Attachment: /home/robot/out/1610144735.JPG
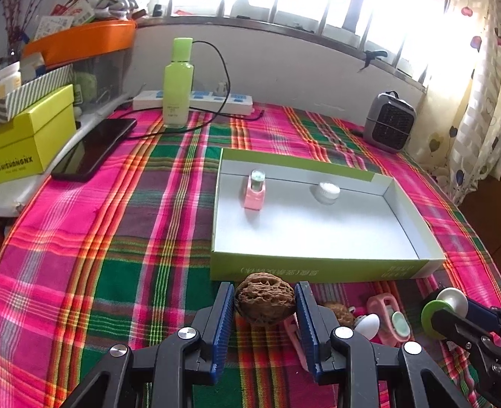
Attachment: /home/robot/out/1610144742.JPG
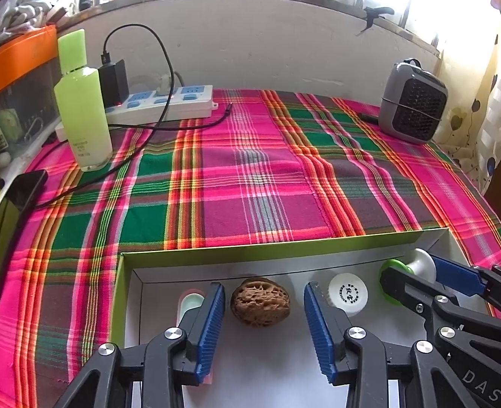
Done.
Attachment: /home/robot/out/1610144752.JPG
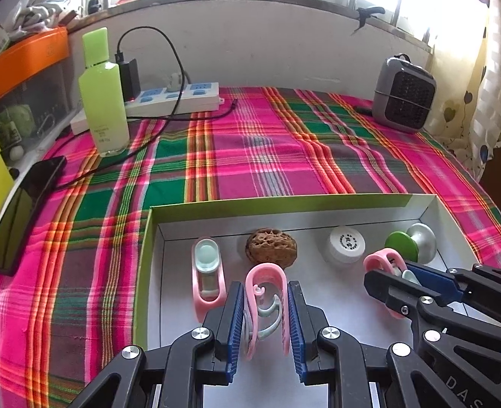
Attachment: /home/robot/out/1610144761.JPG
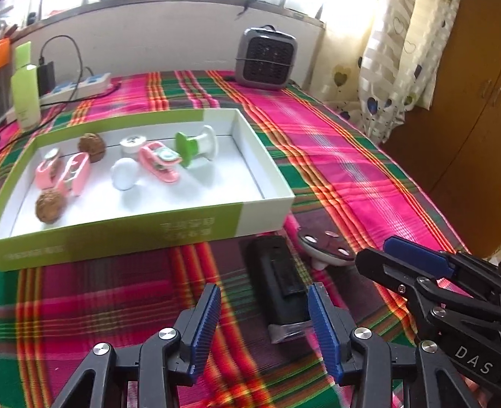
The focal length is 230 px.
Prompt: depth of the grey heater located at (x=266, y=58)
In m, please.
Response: Approximately 0.401 m.

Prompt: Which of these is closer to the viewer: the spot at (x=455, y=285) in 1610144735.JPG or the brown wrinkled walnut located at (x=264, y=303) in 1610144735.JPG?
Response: The brown wrinkled walnut located at (x=264, y=303) in 1610144735.JPG is the nearer one.

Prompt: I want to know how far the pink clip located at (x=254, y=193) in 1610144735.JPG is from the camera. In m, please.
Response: It's about 0.224 m away.

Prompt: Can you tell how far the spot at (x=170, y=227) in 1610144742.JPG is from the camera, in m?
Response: Close to 0.167 m.

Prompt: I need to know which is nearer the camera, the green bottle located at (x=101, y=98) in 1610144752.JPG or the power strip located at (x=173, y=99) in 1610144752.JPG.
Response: The green bottle.

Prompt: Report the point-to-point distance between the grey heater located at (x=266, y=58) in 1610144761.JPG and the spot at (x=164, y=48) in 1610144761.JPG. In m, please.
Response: Around 0.303 m.

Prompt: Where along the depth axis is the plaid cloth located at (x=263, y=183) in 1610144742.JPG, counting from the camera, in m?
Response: Roughly 0.208 m.

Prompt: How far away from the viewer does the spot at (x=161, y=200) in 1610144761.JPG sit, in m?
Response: Approximately 0.178 m.

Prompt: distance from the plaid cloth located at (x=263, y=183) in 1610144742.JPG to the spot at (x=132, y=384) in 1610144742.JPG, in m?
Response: It comes to 0.181 m.

